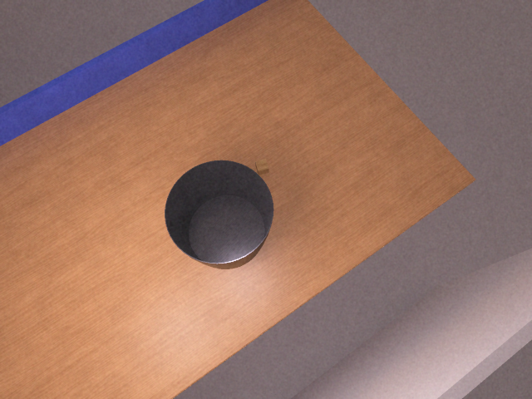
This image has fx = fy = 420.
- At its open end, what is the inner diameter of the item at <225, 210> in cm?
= 24.9
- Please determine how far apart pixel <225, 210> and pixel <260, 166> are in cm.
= 15.7
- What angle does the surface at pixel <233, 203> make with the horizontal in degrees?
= 0
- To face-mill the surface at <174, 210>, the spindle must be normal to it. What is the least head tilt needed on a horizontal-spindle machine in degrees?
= 6
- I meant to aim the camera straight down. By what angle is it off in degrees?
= 20
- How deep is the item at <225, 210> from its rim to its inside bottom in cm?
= 17.8
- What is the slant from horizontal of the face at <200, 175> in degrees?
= 84
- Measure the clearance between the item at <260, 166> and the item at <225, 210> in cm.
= 7.6
